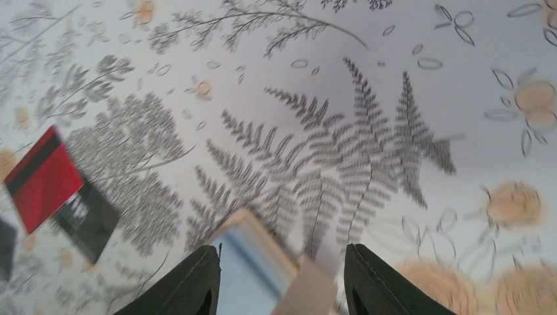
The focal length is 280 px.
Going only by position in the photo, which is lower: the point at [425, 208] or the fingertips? the fingertips
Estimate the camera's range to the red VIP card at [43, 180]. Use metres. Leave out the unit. 0.221
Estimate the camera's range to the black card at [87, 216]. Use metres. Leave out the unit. 0.206
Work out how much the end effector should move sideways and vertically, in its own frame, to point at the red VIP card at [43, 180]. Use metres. 0.192 to the left, then 0.038 down
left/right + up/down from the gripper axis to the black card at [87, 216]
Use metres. 0.146 to the left, then 0.055 down
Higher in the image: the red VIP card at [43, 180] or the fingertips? the red VIP card at [43, 180]
